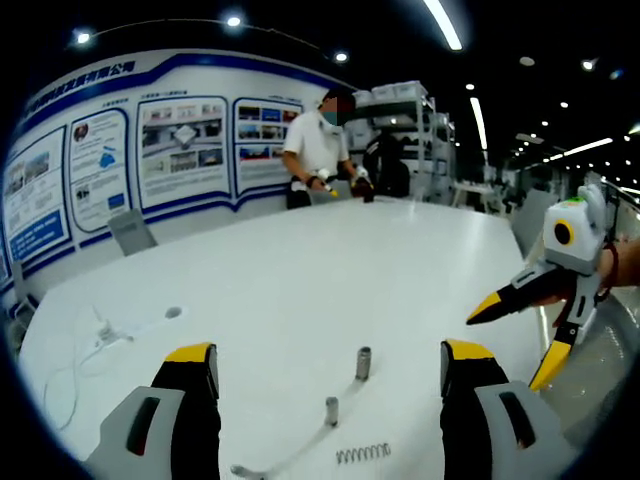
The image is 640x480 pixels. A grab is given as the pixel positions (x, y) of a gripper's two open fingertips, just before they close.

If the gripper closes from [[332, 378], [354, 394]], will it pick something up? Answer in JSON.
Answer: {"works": false, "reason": "misses"}

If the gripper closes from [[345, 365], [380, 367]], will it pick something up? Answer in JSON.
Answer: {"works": true}

